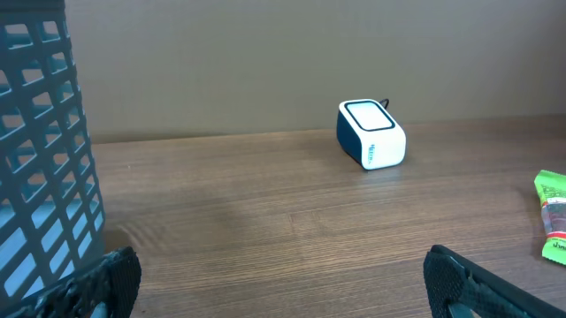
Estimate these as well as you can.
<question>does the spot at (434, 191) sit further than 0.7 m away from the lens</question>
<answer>no</answer>
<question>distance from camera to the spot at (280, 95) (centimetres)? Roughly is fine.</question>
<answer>~60 cm</answer>
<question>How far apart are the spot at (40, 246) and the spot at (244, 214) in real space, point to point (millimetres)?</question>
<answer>~223 mm</answer>
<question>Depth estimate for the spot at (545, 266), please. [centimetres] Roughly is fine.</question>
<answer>~32 cm</answer>
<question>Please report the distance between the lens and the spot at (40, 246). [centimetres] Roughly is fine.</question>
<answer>~20 cm</answer>
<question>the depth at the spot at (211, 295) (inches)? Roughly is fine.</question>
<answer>~11 in</answer>
